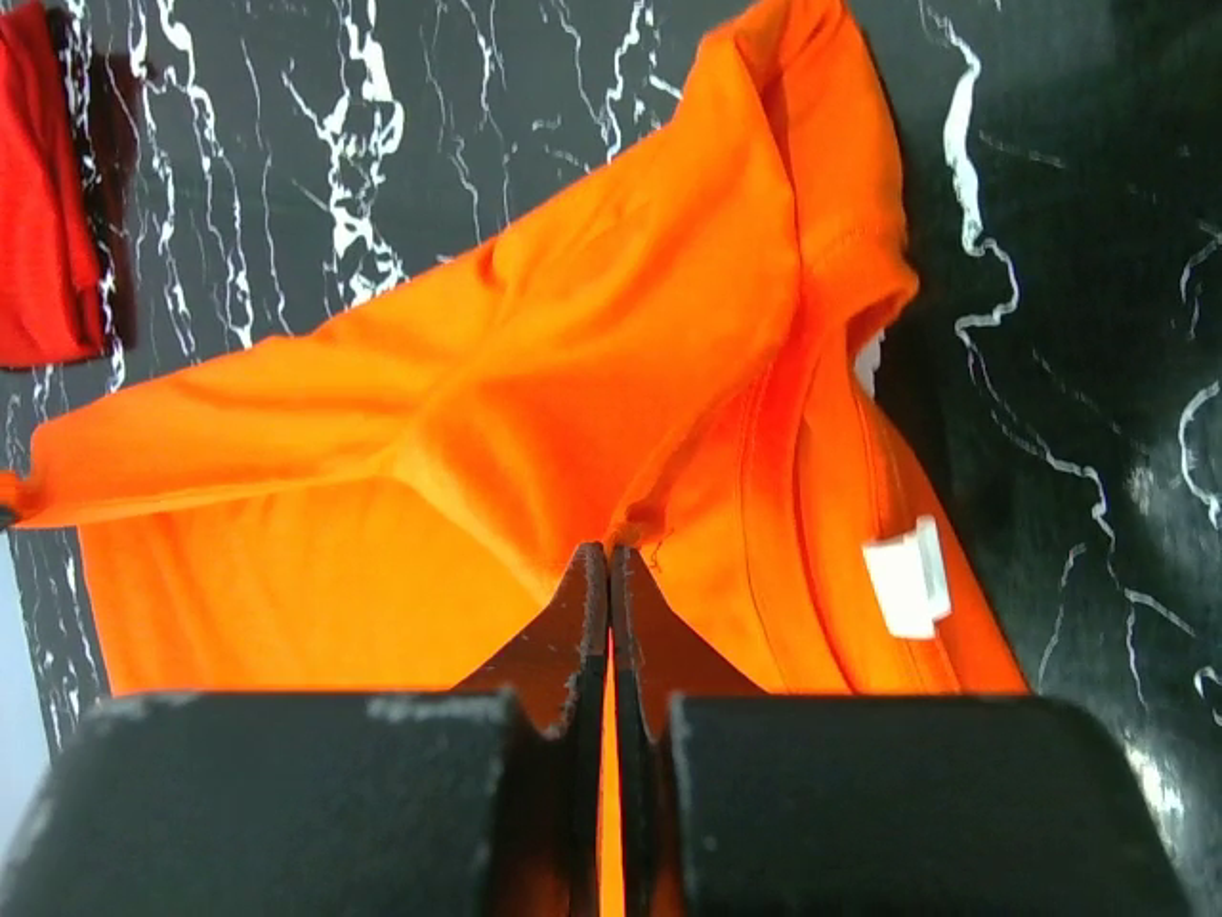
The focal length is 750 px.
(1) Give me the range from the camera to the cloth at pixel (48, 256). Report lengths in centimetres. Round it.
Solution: about 47 centimetres
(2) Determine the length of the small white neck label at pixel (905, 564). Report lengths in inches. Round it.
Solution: about 1 inch
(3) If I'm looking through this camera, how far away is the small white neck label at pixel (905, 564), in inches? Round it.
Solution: about 8 inches
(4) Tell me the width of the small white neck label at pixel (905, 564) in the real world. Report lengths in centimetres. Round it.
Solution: about 2 centimetres
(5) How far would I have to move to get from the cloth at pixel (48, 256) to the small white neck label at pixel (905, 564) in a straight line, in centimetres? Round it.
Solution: about 54 centimetres
